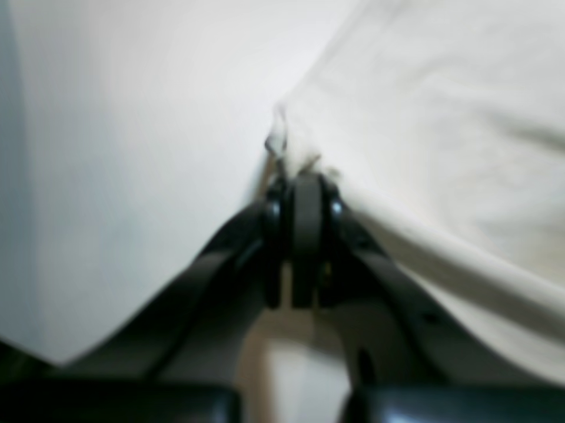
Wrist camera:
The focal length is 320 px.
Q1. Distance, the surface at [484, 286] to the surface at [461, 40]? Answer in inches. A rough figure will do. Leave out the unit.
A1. 7

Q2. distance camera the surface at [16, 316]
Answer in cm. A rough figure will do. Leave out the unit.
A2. 17

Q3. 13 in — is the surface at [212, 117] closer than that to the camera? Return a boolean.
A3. True

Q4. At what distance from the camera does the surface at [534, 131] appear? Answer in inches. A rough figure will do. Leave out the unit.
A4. 8

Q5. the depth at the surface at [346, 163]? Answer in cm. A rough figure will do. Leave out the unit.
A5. 19

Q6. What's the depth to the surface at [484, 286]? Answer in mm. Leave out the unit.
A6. 173

